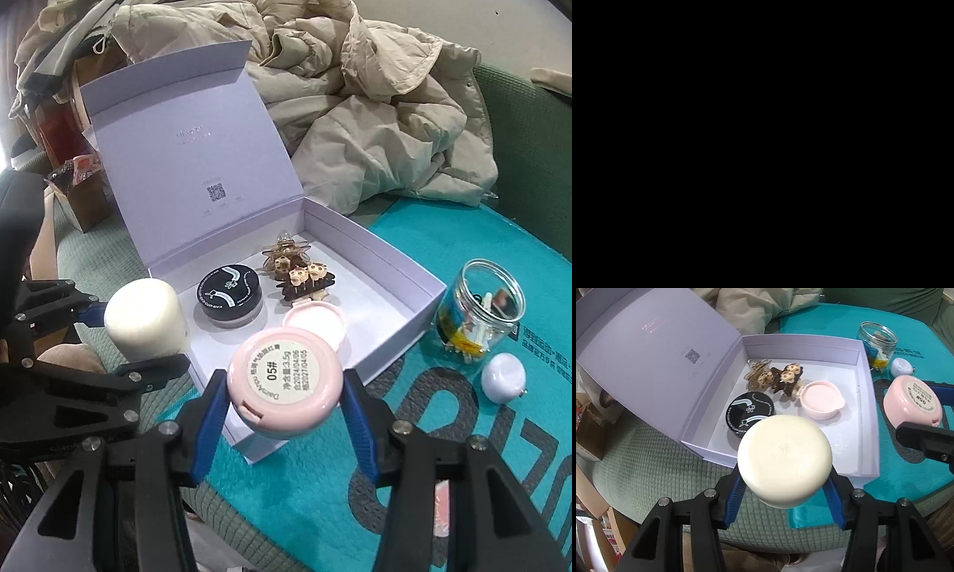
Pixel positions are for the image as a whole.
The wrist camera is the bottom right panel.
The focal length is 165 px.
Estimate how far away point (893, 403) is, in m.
0.087
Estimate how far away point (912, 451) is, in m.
0.188
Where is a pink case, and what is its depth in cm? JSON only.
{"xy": [821, 403], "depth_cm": 21.6}
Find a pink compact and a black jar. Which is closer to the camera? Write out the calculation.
Pink compact: at (913, 403), depth ≈ 8.0 cm
Black jar: at (750, 414), depth ≈ 20.2 cm
Depths: 8.0 < 20.2
Closer: pink compact
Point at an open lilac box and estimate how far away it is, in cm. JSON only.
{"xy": [859, 352], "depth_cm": 24.5}
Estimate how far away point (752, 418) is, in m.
0.199
